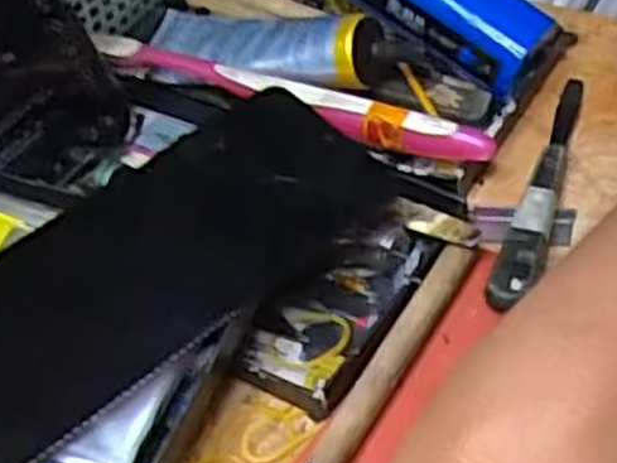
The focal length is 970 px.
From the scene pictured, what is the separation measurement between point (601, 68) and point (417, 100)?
0.084 metres

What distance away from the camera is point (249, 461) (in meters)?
0.314

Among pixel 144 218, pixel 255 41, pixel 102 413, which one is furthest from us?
pixel 255 41

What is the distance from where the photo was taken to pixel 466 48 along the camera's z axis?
1.276 ft

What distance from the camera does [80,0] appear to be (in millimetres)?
426

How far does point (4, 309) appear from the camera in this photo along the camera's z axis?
1.033 ft

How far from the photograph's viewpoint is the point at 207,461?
1.039ft

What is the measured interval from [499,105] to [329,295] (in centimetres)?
11.3

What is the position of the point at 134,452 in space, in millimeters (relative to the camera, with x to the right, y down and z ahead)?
(-50, 64, 287)

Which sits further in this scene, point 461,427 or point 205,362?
point 205,362

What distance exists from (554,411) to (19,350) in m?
0.194

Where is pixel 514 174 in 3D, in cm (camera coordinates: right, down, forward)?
(8.2, -2.3, 38.2)

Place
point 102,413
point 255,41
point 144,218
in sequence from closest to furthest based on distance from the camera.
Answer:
point 102,413, point 144,218, point 255,41

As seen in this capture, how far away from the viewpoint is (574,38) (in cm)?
42.4

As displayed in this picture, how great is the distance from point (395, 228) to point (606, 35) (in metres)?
0.154

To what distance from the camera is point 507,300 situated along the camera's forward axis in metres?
0.321

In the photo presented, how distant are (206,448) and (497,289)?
4.31 inches

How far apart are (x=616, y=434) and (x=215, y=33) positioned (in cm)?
31.3

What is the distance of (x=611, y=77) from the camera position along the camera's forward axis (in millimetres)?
408

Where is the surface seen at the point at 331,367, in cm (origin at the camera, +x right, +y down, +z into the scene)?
(0.8, 4.5, 32.1)

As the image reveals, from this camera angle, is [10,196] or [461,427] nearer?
[461,427]

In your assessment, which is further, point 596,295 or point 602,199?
point 602,199

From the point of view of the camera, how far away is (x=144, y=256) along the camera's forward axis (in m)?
0.322
